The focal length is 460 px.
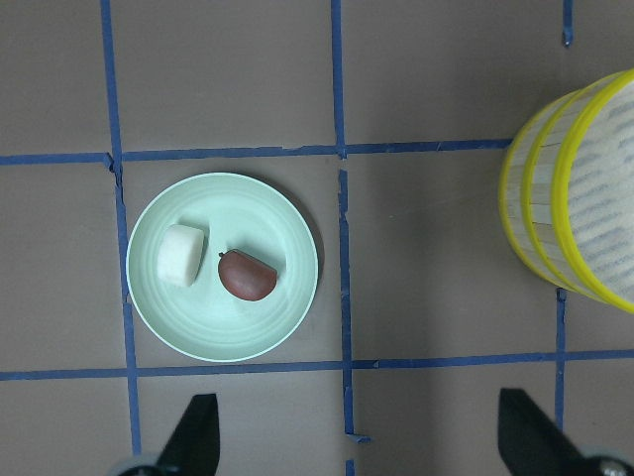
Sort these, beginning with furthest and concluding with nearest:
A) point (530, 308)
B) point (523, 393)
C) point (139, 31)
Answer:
point (530, 308) → point (139, 31) → point (523, 393)

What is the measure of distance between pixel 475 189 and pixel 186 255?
12.54 inches

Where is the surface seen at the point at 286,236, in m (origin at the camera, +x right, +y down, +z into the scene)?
(-0.036, -0.004, 0.500)

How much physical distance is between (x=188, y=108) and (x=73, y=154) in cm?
13.4

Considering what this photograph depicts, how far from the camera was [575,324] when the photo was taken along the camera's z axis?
519 millimetres

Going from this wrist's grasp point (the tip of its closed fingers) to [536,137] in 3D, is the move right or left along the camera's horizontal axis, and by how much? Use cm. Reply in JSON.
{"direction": "right", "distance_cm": 18.7}

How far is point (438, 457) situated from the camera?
0.53 m

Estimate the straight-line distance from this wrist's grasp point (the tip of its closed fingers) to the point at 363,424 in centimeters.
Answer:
40.0

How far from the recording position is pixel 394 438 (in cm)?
52.9

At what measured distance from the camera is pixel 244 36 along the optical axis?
1.591ft

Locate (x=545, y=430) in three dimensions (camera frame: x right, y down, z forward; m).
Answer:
(0.059, 0.050, 0.120)

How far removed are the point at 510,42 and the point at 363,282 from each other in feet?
0.99

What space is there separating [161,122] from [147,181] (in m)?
0.07

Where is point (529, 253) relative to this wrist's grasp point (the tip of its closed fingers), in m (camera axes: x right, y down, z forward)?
(0.190, -0.044, 0.284)

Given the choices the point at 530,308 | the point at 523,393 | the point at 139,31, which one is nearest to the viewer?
the point at 523,393

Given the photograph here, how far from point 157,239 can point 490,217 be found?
36.5 cm

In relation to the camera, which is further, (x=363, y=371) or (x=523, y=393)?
(x=363, y=371)

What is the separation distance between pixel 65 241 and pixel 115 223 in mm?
58

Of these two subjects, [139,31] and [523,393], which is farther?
[139,31]

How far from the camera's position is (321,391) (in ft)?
1.72

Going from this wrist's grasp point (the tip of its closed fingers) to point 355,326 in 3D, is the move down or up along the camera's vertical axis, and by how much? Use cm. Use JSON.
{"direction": "down", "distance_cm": 4.0}

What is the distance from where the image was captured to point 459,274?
0.51 m

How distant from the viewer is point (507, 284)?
514 millimetres

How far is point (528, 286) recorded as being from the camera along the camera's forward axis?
514 mm

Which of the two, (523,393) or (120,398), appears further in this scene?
(120,398)

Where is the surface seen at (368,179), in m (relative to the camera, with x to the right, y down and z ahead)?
(0.053, -0.065, 0.501)

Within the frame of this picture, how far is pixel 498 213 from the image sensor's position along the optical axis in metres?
0.51
